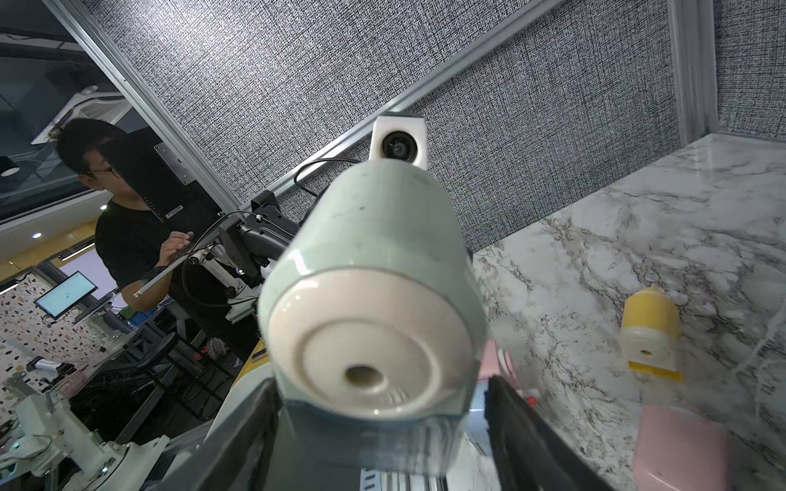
What is the forward (approach-axis) distance from the jaw tips to the yellow sharpener at (651, 331)?
16.6 cm
Whether the yellow sharpener at (651, 331) is to the gripper's right. Return a boolean.
true
